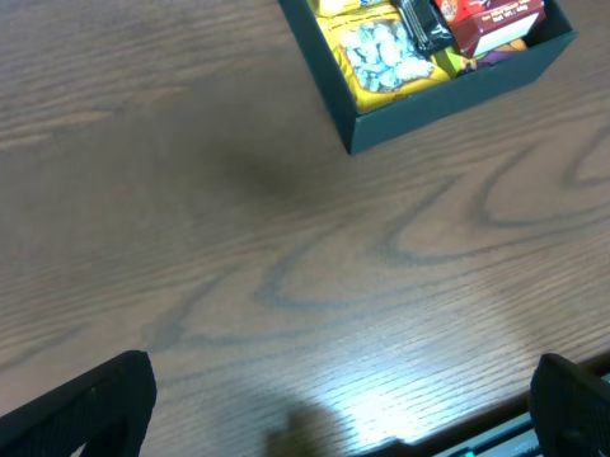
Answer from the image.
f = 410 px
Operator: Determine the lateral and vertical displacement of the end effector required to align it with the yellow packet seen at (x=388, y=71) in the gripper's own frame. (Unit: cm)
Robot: right 4.4 cm and up 3.7 cm
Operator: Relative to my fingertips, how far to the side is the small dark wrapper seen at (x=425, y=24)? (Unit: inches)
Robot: right 3.0 in
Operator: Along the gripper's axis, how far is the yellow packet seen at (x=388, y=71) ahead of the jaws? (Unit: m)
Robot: roughly 0.320 m
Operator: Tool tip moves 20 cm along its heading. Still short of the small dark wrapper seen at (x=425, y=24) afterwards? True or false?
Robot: true
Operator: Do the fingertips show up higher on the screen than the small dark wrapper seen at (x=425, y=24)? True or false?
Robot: false
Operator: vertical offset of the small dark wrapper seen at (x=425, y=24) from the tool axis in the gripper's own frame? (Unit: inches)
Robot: up 3.0 in
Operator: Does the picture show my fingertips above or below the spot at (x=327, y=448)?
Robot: above
